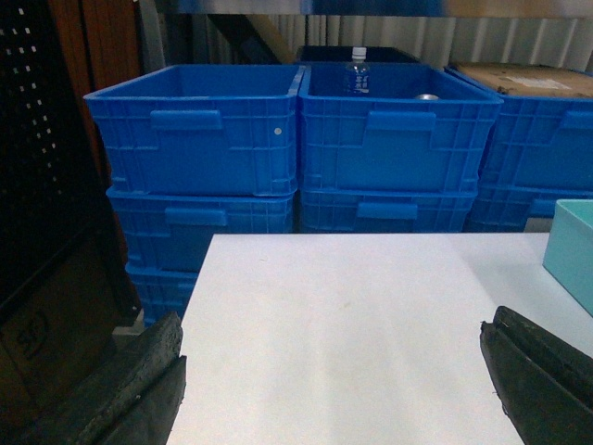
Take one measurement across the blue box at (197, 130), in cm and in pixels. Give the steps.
Real size: about 29.8 cm
Edge pixels: (100, 130), (296, 130)
Apparent size = 296 - 100 = 196 px
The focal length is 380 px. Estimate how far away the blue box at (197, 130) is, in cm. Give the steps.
Distance = focal length * real size / apparent size = 380 * 29.8 / 196 = 57.8 cm
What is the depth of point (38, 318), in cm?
91.4
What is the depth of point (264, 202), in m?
0.61
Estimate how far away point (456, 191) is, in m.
0.64
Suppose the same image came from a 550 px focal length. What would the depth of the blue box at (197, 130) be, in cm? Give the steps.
Distance = focal length * real size / apparent size = 550 * 29.8 / 196 = 83.6 cm
